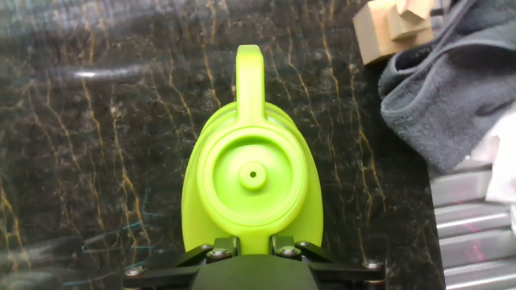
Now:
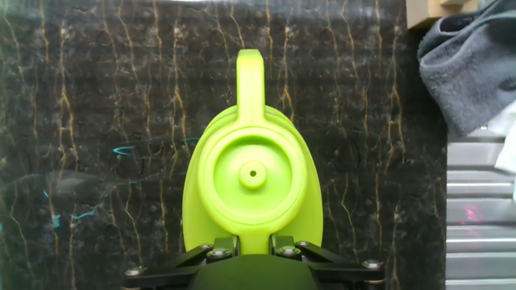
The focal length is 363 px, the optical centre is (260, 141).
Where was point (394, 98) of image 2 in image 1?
[363, 142]
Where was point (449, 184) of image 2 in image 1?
[439, 226]
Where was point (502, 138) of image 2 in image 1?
[489, 165]
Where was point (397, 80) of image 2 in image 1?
[362, 122]
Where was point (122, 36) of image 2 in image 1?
[56, 126]
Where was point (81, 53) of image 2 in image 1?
[15, 152]
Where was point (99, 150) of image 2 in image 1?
[52, 251]
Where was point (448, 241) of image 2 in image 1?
[448, 288]
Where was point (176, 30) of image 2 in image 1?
[114, 109]
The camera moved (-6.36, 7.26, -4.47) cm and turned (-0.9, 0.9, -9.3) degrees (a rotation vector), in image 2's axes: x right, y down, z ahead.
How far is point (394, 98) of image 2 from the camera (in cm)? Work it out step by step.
In image 1: (363, 142)
Lens distortion: small
With the camera's turn undone = (363, 142) rotated by (0.9, -0.9, 9.3) degrees = (356, 152)
Parallax in y = 152 - 98 = 54 px
Pixels from centre = 152 - 141 = 11 px
Depth = (focal length * move down - pixels from centre * move ahead) / parallax = (363 * 7.26 - 11 * (-4.47)) / 54 = (2635.38 - (-49.17)) / 54 = 2684.55 / 54 = 49.7 cm
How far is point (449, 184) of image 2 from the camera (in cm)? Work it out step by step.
In image 1: (439, 226)
Lens distortion: small
With the camera's turn undone = (439, 226) rotated by (0.9, -0.9, 9.3) degrees = (416, 246)
Parallax in y = 246 - 184 = 62 px
Pixels from centre = 246 - 141 = 105 px
Depth = (focal length * move down - pixels from centre * move ahead) / parallax = (363 * 7.26 - 105 * (-4.47)) / 62 = (2635.38 - (-469.35)) / 62 = 3104.73 / 62 = 50.1 cm
